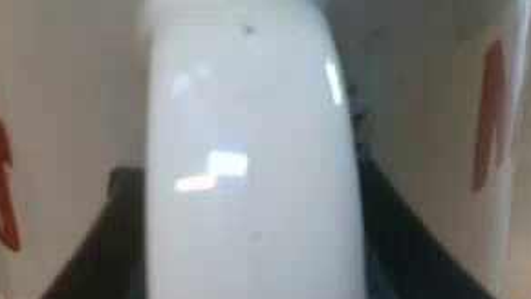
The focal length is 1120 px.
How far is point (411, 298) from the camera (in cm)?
8.0
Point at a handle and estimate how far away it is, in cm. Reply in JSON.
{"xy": [251, 191], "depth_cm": 8.7}
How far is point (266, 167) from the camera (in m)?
0.088
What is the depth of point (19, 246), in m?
0.148
